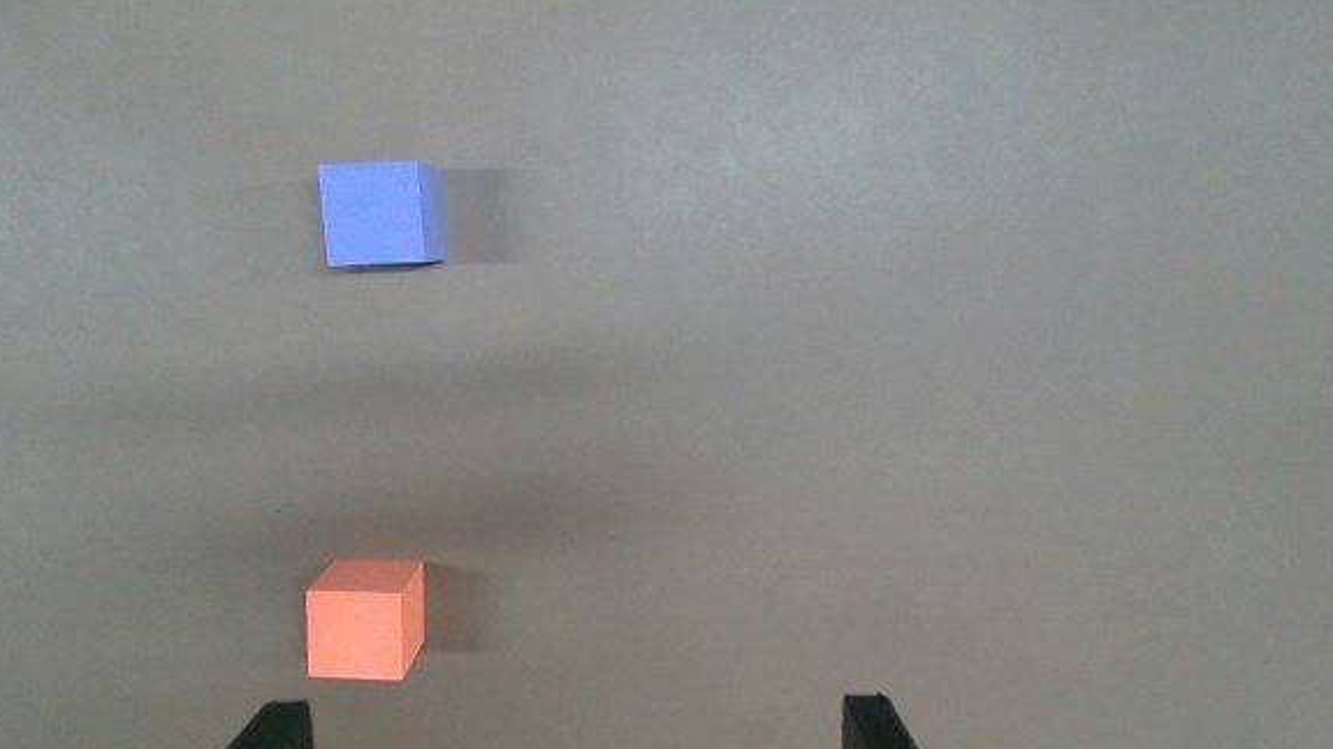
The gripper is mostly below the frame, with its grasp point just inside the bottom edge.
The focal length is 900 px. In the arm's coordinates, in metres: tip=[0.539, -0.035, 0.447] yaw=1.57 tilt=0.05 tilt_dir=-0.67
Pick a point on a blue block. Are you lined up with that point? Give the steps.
Blue block: pixel (383, 207)
Going straight down, the gripper lands at: (634, 375)
Offset right in the image ≈ -0.145 m
Offset up in the image ≈ 0.110 m
Image right, in the arm's axes = (cos(yaw), sin(yaw)) = (cos(1.57), sin(1.57)) = (0.001, 1.000)
Image up, in the arm's axes = (-sin(yaw), cos(yaw)) = (-1.000, 0.001)
Move = offset right · image right + offset up · image up = -0.145 · (0.001, 1.000) + 0.110 · (-1.000, 0.001) = (-0.110, -0.145) m
Target = tip + move = (0.539, -0.035) + (-0.110, -0.145) = (0.429, -0.180) m
Distance to move = √((-0.110)² + (-0.145)²) = 0.182 m
Lined up (within 0.02 m)? 0.182 ≥ 0.02, so no
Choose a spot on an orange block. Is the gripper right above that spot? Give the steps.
Orange block: pixel (367, 604)
Going straight down, the gripper lands at: (634, 375)
Offset right in the image ≈ -0.171 m
Offset up in the image ≈ -0.137 m
Image right, in the arm's axes = (cos(yaw), sin(yaw)) = (cos(1.57), sin(1.57)) = (0.001, 1.000)
Image up, in the arm's axes = (-sin(yaw), cos(yaw)) = (-1.000, 0.001)
Move = offset right · image right + offset up · image up = -0.171 · (0.001, 1.000) + (-0.137) · (-1.000, 0.001) = (0.137, -0.171) m
Target = tip + move = (0.539, -0.035) + (0.137, -0.171) = (0.676, -0.206) m
Distance to move = √(0.137² + (-0.171)²) = 0.219 m
Lined up (within 0.02 m)? 0.219 ≥ 0.02, so no
